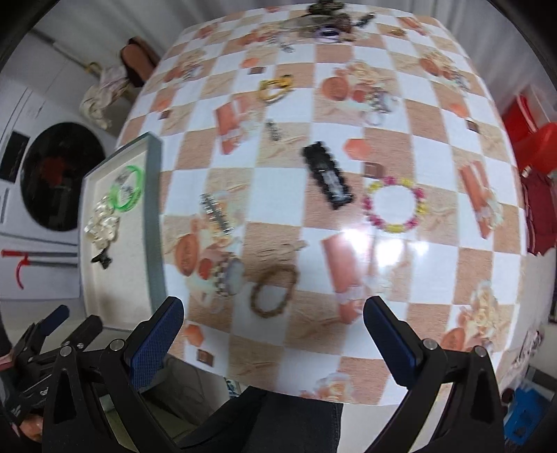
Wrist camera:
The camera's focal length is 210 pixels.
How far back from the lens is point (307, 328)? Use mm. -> about 211 mm
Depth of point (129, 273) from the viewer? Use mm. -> about 274 mm
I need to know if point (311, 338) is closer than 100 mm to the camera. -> no
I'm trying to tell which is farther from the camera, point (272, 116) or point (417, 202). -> point (272, 116)
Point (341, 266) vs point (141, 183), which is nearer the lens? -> point (341, 266)
